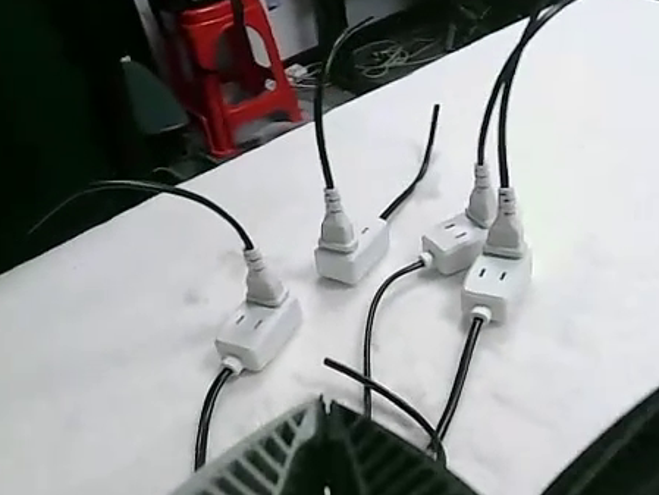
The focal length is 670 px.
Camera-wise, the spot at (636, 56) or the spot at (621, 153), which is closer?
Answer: the spot at (621, 153)
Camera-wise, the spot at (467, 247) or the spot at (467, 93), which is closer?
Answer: the spot at (467, 247)
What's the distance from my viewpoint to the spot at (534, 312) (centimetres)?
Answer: 34.3cm
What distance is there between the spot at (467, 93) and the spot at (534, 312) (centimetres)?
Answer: 24.2cm
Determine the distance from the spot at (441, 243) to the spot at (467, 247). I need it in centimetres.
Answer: 1.5cm
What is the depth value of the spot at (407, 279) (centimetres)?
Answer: 38.1cm
